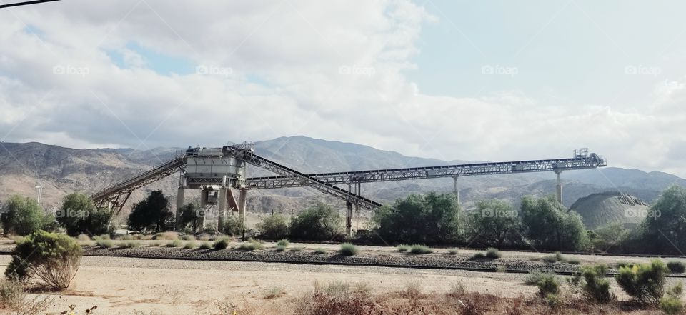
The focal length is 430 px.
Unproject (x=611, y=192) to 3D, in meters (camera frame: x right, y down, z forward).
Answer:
(34.73, 4.53, 55.03)

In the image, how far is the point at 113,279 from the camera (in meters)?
20.5

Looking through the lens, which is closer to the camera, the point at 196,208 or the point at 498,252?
the point at 498,252

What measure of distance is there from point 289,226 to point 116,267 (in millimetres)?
20154

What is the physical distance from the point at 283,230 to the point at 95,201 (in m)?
22.8

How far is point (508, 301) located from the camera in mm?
14422

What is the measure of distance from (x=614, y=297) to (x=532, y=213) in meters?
22.5

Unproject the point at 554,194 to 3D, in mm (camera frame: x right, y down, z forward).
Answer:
(19432, 3420, 39125)

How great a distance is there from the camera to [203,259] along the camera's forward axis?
28.9 meters

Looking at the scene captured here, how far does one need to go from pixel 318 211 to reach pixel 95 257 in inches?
774

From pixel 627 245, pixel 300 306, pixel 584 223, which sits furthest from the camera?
pixel 584 223

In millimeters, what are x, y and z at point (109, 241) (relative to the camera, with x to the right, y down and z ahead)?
(-18487, 6681, 33688)

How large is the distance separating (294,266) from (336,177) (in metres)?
23.4

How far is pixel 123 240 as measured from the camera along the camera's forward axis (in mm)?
36188

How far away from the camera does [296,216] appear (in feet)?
148

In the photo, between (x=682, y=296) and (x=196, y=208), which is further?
(x=196, y=208)

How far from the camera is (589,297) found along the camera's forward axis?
48.4 ft

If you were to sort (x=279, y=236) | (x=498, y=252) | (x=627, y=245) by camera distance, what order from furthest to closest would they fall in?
(x=279, y=236), (x=627, y=245), (x=498, y=252)

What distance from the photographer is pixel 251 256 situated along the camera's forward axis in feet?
95.9

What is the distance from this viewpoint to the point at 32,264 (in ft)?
55.6

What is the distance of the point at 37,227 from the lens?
41.8m

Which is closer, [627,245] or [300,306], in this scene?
[300,306]

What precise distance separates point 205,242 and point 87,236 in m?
15.5
